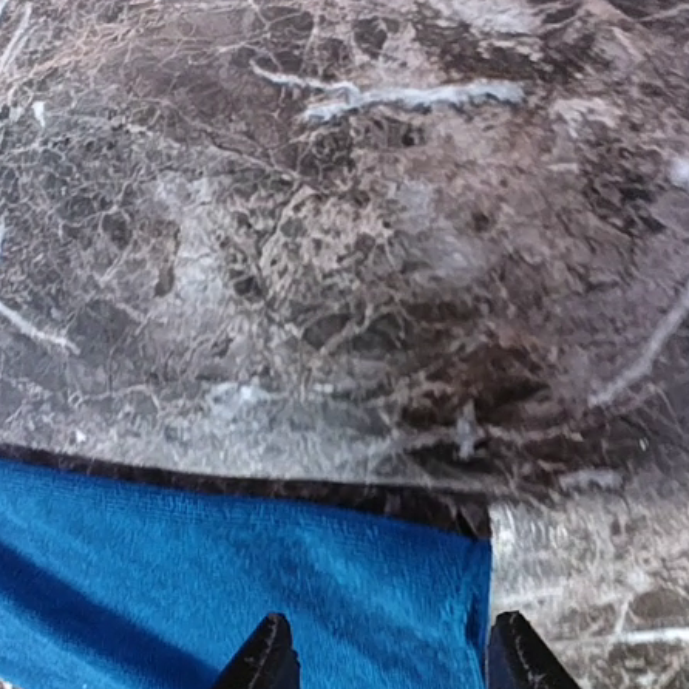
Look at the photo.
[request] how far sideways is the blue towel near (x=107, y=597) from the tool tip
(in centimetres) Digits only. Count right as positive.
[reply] -9.3
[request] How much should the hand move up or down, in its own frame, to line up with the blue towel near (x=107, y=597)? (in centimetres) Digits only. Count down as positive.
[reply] 4.2
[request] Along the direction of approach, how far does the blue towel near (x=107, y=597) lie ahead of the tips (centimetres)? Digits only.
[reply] 3.7
